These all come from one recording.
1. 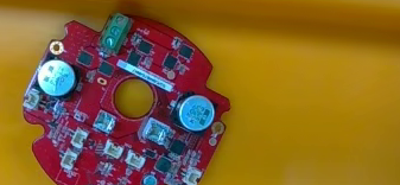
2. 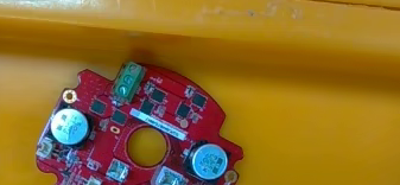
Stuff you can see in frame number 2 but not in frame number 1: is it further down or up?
Up.
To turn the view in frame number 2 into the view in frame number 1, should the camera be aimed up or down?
Down.
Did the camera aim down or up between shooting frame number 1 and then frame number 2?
Up.
